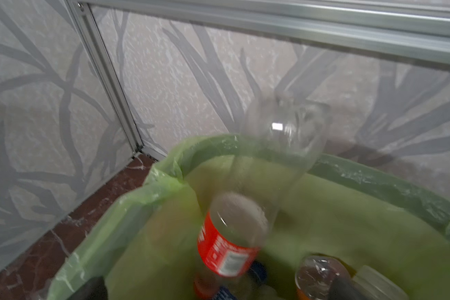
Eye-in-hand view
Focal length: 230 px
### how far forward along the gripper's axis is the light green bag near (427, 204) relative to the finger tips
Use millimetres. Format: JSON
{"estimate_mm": 74}

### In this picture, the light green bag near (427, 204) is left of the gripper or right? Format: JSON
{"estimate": "right"}

